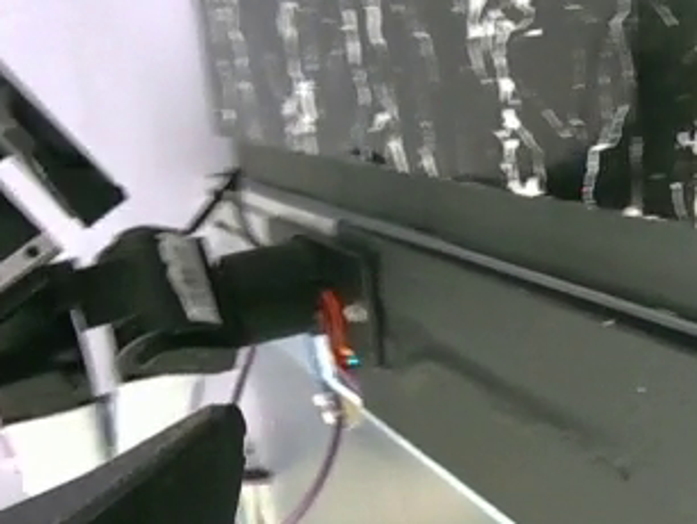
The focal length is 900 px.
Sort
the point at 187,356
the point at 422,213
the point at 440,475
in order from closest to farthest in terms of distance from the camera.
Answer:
the point at 422,213 < the point at 440,475 < the point at 187,356

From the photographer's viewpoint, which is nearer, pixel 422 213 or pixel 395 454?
pixel 422 213

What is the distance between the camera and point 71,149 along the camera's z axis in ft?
1.244

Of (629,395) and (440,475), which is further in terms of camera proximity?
(440,475)

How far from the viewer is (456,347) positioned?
1.490 feet

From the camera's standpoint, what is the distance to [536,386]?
38.5cm

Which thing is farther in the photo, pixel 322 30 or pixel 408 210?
pixel 322 30

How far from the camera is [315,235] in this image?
62.2 centimetres

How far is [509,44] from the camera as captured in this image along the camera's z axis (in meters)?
0.356

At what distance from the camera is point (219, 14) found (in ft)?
2.432

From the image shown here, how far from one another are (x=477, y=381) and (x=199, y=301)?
7.47 inches

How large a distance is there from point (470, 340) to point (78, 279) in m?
0.234

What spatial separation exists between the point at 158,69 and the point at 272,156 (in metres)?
0.220

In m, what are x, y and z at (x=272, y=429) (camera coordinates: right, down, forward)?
(-0.070, 0.161, 0.872)

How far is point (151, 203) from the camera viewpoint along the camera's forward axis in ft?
2.919

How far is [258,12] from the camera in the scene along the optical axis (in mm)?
653

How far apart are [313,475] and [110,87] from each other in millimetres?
391

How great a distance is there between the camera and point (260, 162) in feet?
2.386

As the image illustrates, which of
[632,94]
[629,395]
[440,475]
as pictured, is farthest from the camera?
[440,475]

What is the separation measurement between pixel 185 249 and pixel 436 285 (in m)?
0.174

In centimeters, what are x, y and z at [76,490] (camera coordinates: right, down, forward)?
(-3.1, 2.7, 10.9)

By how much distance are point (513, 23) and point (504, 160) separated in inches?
2.27

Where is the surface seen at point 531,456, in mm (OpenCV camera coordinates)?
(84, 90, 401)
